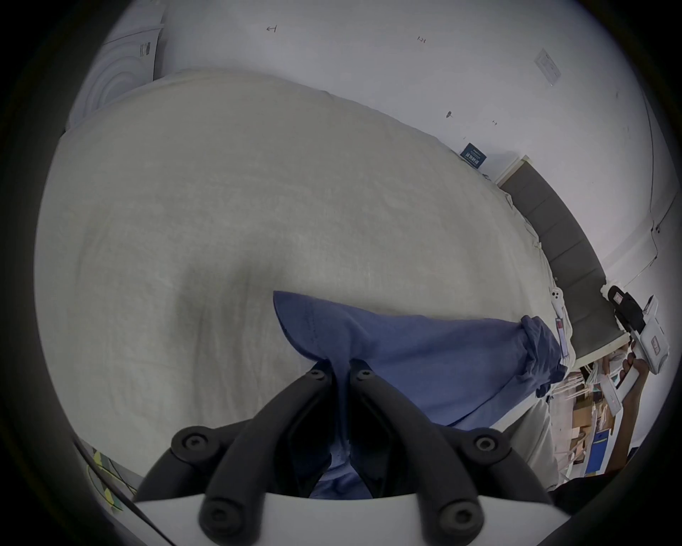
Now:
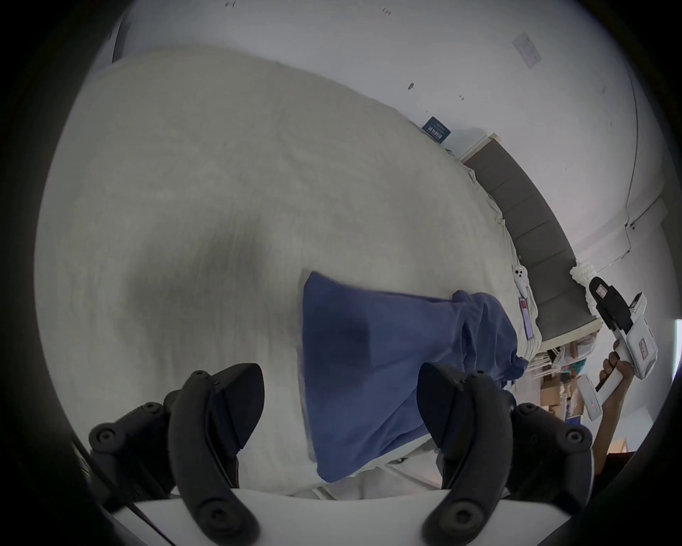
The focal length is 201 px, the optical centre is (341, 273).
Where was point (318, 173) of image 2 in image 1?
[408, 220]
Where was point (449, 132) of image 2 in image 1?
[484, 157]
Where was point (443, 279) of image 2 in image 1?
[499, 307]
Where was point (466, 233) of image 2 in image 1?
[512, 263]
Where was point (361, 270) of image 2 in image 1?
[450, 305]
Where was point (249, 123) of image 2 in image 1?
[342, 168]
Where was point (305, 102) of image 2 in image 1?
[373, 142]
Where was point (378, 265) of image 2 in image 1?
[459, 299]
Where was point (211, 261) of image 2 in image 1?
[354, 302]
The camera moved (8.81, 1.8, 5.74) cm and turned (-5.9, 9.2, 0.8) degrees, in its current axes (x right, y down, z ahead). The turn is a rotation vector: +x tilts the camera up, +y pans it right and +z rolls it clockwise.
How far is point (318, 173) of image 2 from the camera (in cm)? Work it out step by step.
Same point in image 1: (408, 220)
Lens distortion: too large to triangulate
Depth by eye ≈ 25.1 cm
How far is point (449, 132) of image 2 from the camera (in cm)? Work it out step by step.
Same point in image 1: (484, 157)
Lens distortion: too large to triangulate
Depth by eye ≈ 93.4 cm
